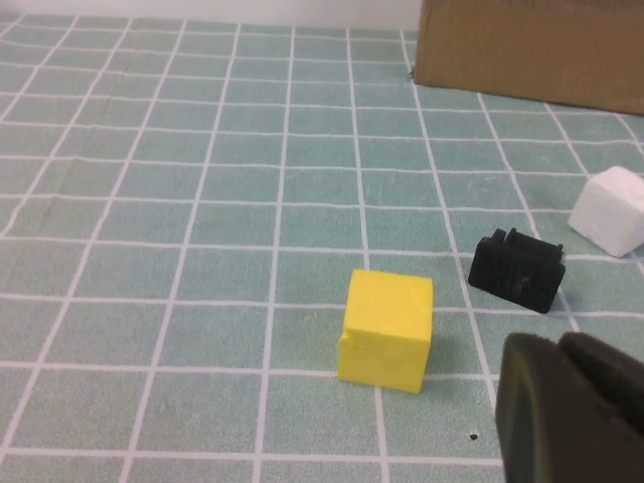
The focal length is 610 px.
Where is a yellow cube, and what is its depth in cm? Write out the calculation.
Location: (383, 346)
Edge pixels: (377, 385), (396, 274)
Apparent size = sqrt((396 - 377)^2 + (385 - 274)^2) = 113 px
Real size ≈ 4.8 cm
Depth = focal length * real size / apparent size = 610 * 4.8 / 113 = 25.9 cm
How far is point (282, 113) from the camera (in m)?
0.439
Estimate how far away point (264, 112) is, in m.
0.440
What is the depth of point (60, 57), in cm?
49.5
